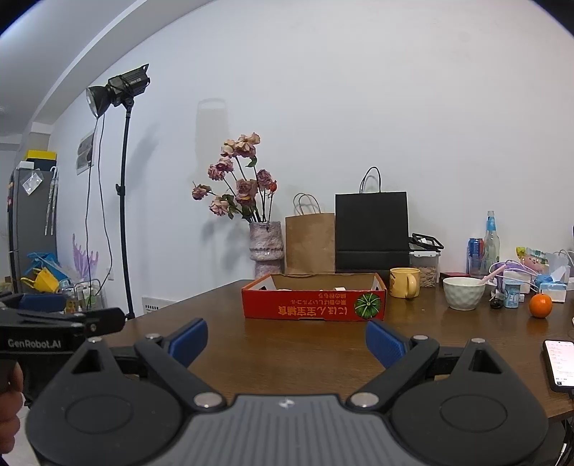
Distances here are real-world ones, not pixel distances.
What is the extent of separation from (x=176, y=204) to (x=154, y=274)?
1.427 feet

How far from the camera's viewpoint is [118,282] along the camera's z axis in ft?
5.13

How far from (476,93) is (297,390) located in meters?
1.19

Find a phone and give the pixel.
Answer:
(560, 364)

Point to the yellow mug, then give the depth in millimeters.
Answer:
(404, 282), 704 millimeters

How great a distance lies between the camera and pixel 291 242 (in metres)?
1.03

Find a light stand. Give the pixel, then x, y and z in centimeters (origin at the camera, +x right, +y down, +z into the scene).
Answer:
(122, 201), at (-72.2, -25.0, 98.1)

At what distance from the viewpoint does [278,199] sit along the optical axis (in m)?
1.08

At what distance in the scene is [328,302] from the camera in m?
0.56

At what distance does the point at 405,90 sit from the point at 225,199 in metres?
0.84

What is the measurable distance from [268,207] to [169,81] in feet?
3.56

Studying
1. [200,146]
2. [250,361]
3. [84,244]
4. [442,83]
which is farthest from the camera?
[84,244]

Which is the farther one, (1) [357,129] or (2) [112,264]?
(2) [112,264]

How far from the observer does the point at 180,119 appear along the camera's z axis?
48.41 inches

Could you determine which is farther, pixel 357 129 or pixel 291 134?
pixel 291 134

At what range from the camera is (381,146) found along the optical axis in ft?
2.97

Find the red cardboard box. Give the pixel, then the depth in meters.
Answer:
[314,305], 0.571 meters

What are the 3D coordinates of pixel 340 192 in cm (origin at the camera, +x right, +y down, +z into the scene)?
(20.1, -25.5, 98.5)

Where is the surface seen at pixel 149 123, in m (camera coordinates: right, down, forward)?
(-0.854, -0.833, 1.324)

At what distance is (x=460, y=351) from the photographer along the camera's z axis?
8.0 centimetres

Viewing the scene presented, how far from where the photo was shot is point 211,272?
1.25m
